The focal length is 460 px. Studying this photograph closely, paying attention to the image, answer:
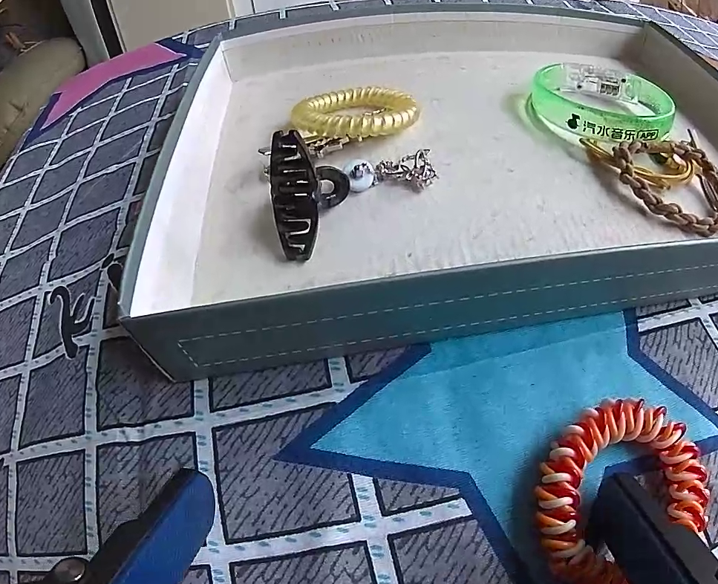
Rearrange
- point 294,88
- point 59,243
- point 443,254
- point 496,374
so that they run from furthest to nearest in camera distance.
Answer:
point 294,88 > point 59,243 > point 443,254 > point 496,374

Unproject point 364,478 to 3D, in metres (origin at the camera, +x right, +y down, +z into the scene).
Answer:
(0.001, 0.048, 0.112)

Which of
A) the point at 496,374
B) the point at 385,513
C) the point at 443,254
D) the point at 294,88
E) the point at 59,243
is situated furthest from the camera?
the point at 294,88

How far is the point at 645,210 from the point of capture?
16.0cm

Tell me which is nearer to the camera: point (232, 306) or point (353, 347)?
point (232, 306)

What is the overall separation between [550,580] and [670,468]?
0.04 m

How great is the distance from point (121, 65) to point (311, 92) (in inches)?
8.94

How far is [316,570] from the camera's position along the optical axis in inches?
3.84

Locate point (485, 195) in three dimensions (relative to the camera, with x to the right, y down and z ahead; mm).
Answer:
(48, -38, 169)

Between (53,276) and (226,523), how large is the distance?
144mm

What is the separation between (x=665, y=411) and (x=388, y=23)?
0.823 feet

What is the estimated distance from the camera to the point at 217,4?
79.4cm

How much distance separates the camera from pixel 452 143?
0.628 feet

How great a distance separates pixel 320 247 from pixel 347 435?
68 millimetres

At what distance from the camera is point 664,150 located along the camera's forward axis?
167mm

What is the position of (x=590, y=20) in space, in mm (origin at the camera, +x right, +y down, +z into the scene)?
(148, -189, 241)

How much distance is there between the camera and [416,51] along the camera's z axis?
0.26 metres

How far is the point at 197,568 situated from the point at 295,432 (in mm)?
47

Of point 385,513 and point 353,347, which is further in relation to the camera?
point 353,347

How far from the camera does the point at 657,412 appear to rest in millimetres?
103

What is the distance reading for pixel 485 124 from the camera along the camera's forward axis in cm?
20.0

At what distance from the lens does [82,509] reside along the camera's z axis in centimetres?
11.2
